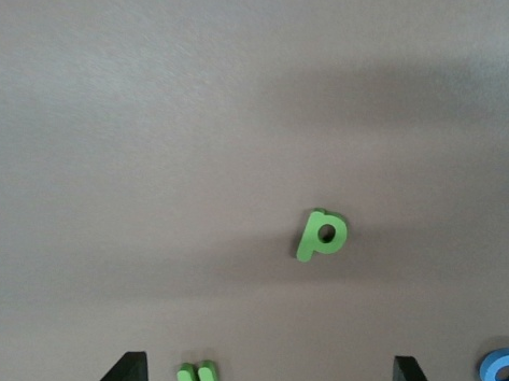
The forward distance from the fingertips along the approach axis to the small green letter at (197, 380) is 11.3 cm.
To be in line with the small green letter at (197, 380), the fingertips should slide 5.8 cm to the left.
The up/down move of the end effector in its own frame that lines it up with the small green letter at (197, 380) is 5.8 cm down.
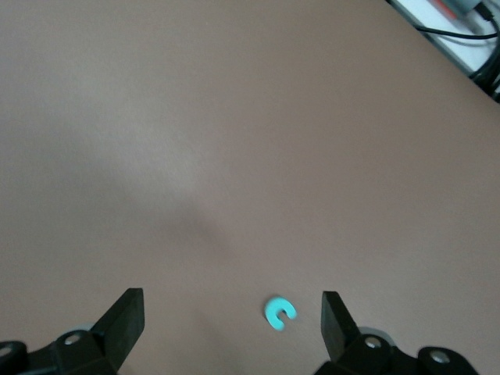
The forward distance from the fingertips along the approach axis to the small teal C-shaped letter at (277, 310) is 10.0 cm.
To be in line with the small teal C-shaped letter at (277, 310), the fingertips should slide 3.3 cm to the right.
The up/down move of the end effector in its own frame that lines it up with the small teal C-shaped letter at (277, 310) is 5.3 cm down.
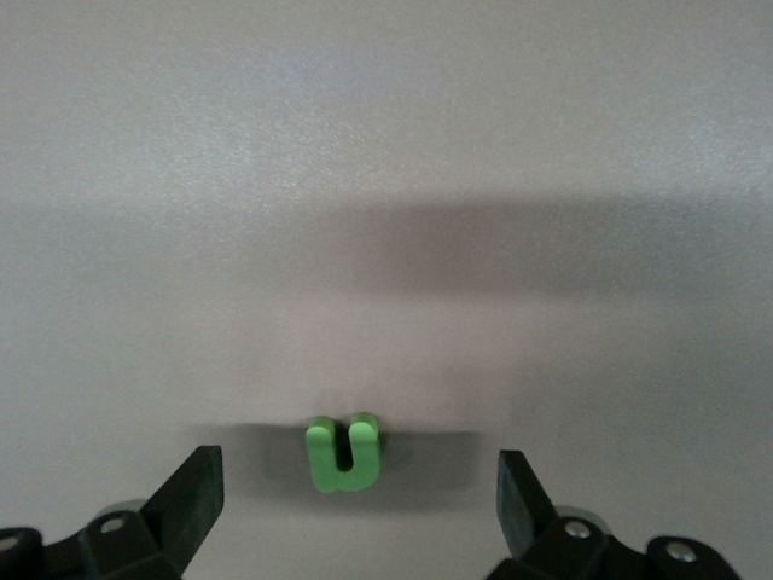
The up/down move of the end effector in its own frame that lines it up with the small green letter at (364, 457) is 0.9 cm up.
